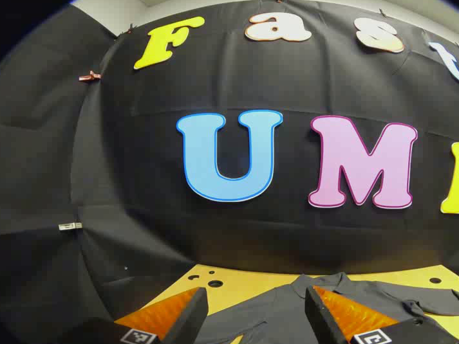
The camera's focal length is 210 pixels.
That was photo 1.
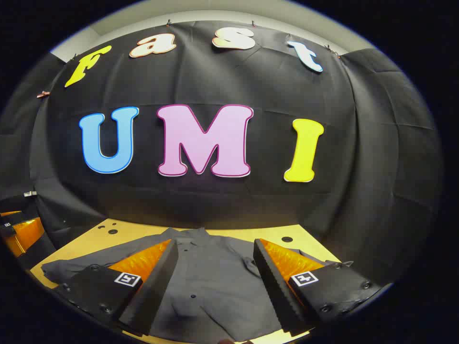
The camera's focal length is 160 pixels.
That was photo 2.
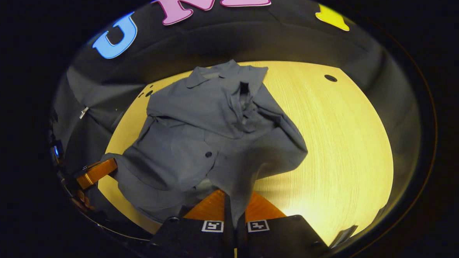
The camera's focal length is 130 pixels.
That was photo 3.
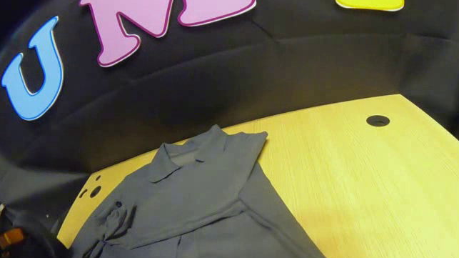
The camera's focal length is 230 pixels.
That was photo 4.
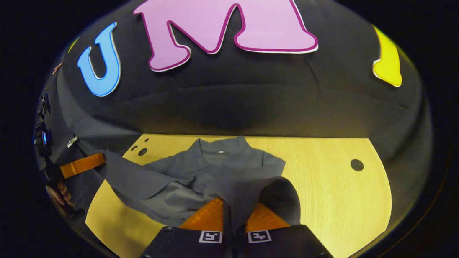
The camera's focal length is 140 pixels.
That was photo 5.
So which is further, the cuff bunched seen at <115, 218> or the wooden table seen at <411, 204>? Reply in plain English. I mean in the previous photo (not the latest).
It would be the cuff bunched.
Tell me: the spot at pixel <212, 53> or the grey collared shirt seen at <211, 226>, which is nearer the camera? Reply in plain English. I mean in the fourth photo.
The grey collared shirt seen at <211, 226>.
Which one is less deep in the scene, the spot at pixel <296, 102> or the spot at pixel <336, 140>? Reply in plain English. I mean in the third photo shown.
The spot at pixel <336, 140>, I think.
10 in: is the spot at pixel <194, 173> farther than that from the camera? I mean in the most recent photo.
yes
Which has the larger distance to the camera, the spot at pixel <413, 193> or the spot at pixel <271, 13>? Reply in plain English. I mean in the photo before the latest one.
The spot at pixel <271, 13>, I'd say.
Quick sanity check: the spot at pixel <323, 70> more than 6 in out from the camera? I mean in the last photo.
yes
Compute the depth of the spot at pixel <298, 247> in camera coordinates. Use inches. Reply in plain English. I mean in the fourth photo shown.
Around 9.2 in.
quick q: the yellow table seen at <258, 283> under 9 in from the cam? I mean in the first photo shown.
no
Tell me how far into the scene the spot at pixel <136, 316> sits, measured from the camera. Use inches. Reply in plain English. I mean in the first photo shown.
It's 3.4 in away.
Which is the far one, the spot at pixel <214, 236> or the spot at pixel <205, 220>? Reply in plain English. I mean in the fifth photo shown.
The spot at pixel <205, 220> is further.
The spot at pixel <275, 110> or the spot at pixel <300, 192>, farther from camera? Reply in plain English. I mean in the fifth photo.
That's the spot at pixel <275, 110>.
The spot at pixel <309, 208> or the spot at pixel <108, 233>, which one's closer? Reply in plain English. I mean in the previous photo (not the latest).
The spot at pixel <309, 208>, I think.
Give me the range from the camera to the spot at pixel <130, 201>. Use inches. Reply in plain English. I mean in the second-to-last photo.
18.8 in from the camera.
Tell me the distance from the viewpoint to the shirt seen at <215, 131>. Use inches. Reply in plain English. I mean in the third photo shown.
Maybe 10.9 in.
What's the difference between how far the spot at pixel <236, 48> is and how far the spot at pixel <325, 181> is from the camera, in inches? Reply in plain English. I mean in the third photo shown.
9.7 in, approximately.
